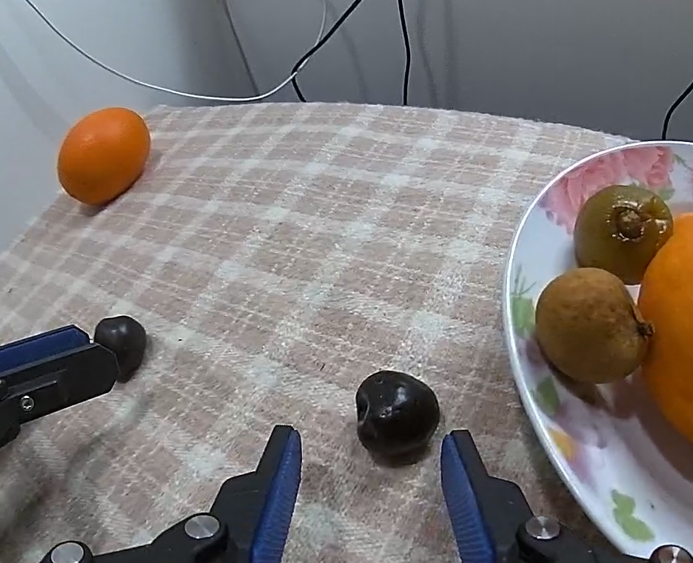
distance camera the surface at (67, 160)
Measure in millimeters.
Roughly 264 millimeters from the viewpoint.

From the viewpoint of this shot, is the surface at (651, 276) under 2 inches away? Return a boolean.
False

